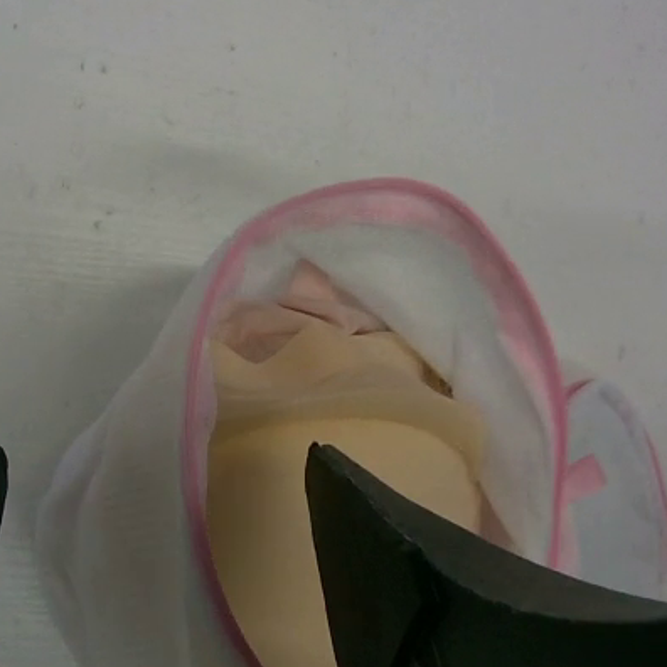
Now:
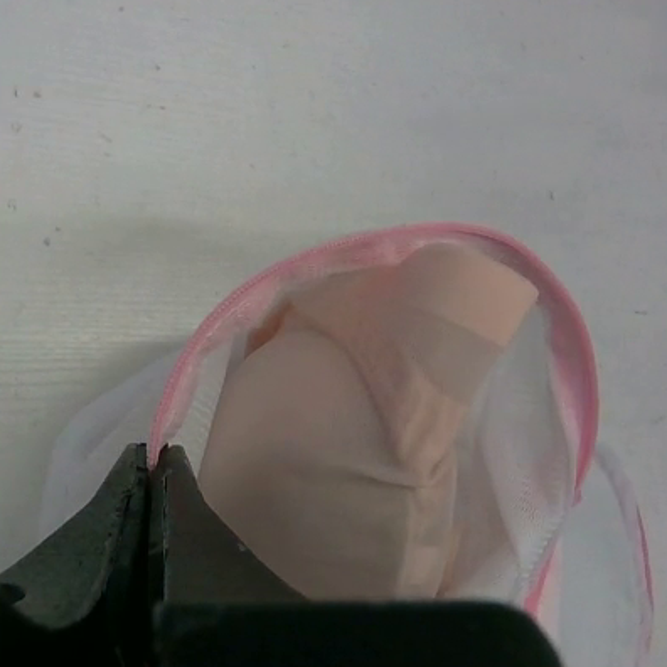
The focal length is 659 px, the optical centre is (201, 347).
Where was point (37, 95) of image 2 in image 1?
[104, 70]
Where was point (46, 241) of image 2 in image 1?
[96, 225]
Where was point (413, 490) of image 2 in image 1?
hidden
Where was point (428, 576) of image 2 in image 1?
hidden
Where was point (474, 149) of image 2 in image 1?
[563, 161]
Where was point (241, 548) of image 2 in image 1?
on the gripper
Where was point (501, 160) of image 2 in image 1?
[591, 177]
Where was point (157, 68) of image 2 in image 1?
[232, 49]
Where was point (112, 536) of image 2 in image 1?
on the gripper
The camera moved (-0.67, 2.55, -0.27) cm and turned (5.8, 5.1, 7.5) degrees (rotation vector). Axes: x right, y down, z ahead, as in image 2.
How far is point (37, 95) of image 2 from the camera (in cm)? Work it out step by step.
In image 1: (104, 70)
Lens distortion: small
With the camera's turn undone = (104, 70) rotated by (-5.8, -5.1, -7.5) degrees = (17, 159)
Parallax in y = 159 − 95 = 64 px
Pixels from centre = 159 − 347 = -188 px
Depth = (focal length × move down − pixels from centre × move ahead) ÷ parallax = (659 × 2.55 − (-188) × (-0.27)) ÷ 64 = (1680.45 − 50.76) ÷ 64 = 1629.69 ÷ 64 = 25.5 cm
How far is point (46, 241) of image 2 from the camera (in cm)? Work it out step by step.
In image 1: (96, 225)
Lens distortion: small
With the camera's turn undone = (96, 225) rotated by (-5.8, -5.1, -7.5) degrees = (26, 310)
Parallax in y = 310 − 241 = 69 px
Pixels from centre = 310 − 347 = -37 px
Depth = (focal length × move down − pixels from centre × move ahead) ÷ parallax = (659 × 2.55 − (-37) × (-0.27)) ÷ 69 = (1680.45 − 9.99) ÷ 69 = 1670.46 ÷ 69 = 24.2 cm
